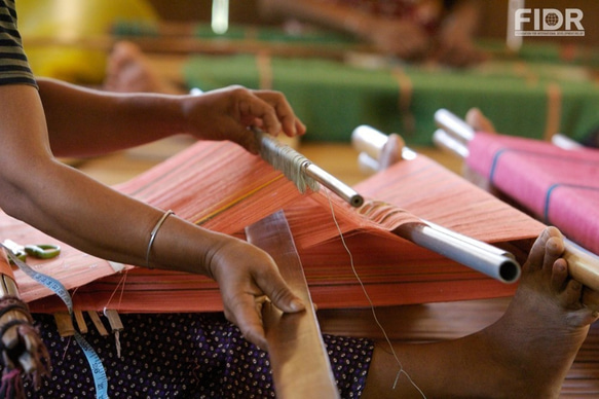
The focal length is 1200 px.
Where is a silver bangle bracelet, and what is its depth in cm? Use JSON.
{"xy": [154, 236], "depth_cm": 126.6}
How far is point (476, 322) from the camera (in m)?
1.585
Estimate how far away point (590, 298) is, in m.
1.301
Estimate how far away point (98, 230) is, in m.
1.275
